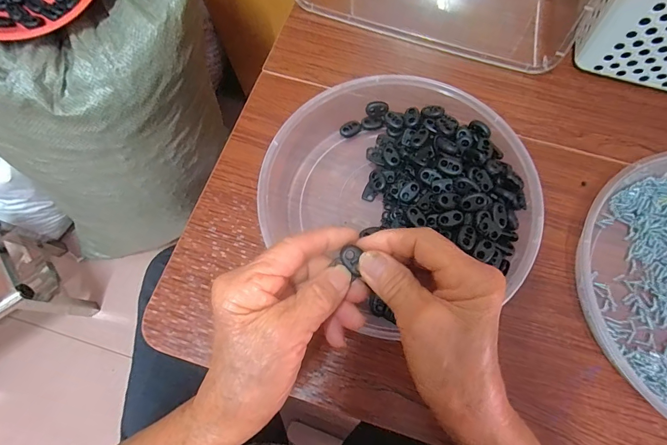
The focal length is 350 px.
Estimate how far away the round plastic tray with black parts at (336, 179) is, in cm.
31.0
